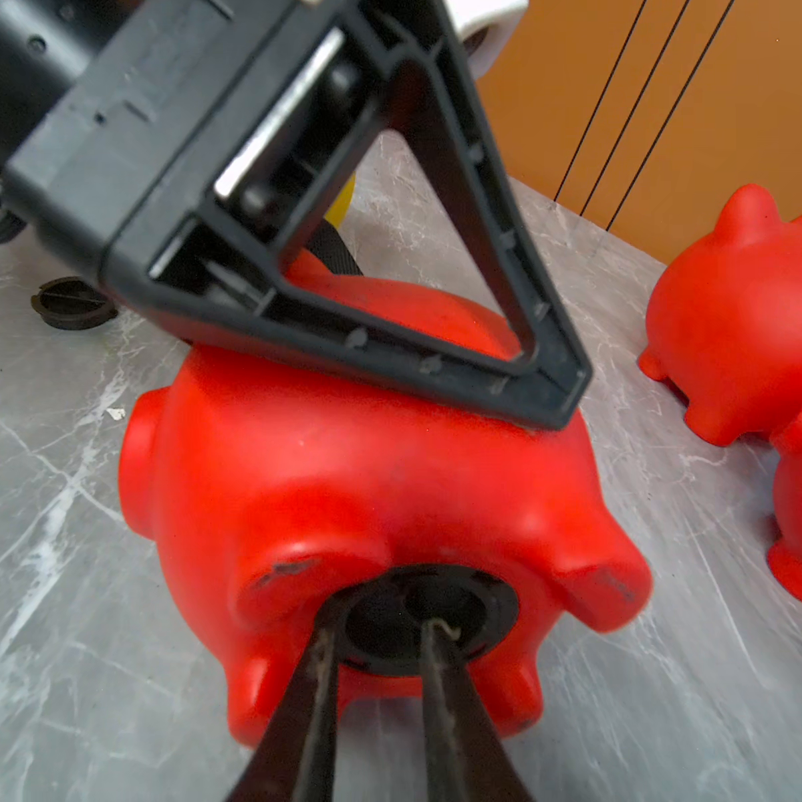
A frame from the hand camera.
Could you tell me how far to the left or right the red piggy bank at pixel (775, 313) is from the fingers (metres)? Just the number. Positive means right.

0.195

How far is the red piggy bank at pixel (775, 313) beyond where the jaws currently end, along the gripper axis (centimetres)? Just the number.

15.5

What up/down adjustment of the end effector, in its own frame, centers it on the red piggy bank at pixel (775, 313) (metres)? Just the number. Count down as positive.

-0.021

